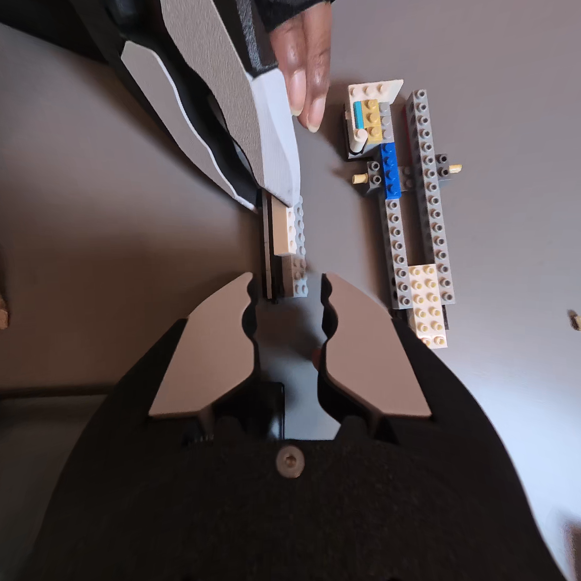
Input: i need the depth for the spot at (310, 336)
[cm] Roughly is fine. Answer in a sentence.
Output: The distance from the camera to the spot at (310, 336) comes out to 15 centimeters.
Input: Could you tell me how far apart the spot at (577, 148) and the spot at (494, 41) really are in cm? Roughly is fine. Reply in plain English.
Output: Straight-line distance, the spot at (577, 148) to the spot at (494, 41): 9 centimeters.
Input: how far away is the spot at (565, 35) from the spot at (563, 366)
[cm] Roughly is fine. Answer in a sentence.
Output: Measured in 3D, the distance from the spot at (563, 366) to the spot at (565, 35) is 21 centimeters.
Input: Estimate the distance from the camera to the spot at (494, 41). [cm] Roughly is fine. Tell me briefly.
Output: The spot at (494, 41) is at a depth of 16 centimeters.
Input: Work out how far the spot at (373, 177) is from the camera's viewpoint. [cm] Roughly is fine. Answer in a sentence.
Output: Looking through the camera, the spot at (373, 177) is about 14 centimeters away.
Input: Estimate the distance from the camera to the spot at (577, 148). [cm] Roughly is fine. Answer in a sentence.
Output: As far as I can tell, the spot at (577, 148) is 16 centimeters from the camera.
Input: How far is the spot at (565, 35) from where the picture was taken in cm? Roughly is fine. Answer in a sentence.
Output: The estimated depth of the spot at (565, 35) from the camera is 16 centimeters.
Input: Distance, the spot at (465, 198) to the spot at (373, 177) in cm? Roughly is fine. Answer in a sentence.
Output: The segment joining the spot at (465, 198) and the spot at (373, 177) has a length of 7 centimeters.
